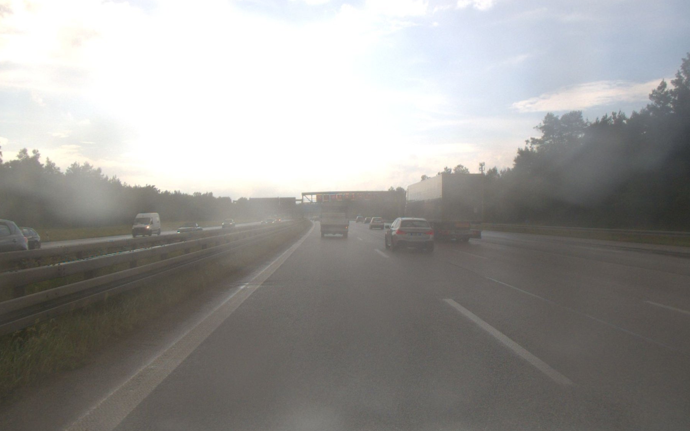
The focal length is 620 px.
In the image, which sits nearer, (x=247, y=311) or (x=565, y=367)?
(x=565, y=367)

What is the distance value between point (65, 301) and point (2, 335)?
38.6 inches

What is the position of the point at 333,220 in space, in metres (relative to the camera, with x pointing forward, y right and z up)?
(42.92, -0.77, -0.32)

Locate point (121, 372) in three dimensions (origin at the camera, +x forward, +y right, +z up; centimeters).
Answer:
(583, -211, -141)

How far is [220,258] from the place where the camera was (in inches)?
679

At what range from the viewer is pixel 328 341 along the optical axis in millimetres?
7246

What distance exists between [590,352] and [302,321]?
376 cm

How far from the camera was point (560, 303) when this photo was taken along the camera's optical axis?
10.4 meters

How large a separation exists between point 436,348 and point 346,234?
36.6 meters

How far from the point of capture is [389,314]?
30.0 feet

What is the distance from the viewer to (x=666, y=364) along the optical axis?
6.14 metres

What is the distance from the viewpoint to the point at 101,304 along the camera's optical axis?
8.89m

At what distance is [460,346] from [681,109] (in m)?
55.7

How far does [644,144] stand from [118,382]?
6676 cm

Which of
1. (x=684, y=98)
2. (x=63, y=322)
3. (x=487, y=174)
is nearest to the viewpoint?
(x=63, y=322)

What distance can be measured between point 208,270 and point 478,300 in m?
6.11

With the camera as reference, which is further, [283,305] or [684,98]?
[684,98]

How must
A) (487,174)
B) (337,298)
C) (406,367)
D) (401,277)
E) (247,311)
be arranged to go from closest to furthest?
1. (406,367)
2. (247,311)
3. (337,298)
4. (401,277)
5. (487,174)

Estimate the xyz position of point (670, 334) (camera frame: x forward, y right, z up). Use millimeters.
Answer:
(7702, 4062, -1421)

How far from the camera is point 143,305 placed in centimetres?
889

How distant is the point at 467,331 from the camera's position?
25.8 ft

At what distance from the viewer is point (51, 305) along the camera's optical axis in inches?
266

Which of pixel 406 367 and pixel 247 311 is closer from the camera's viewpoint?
pixel 406 367
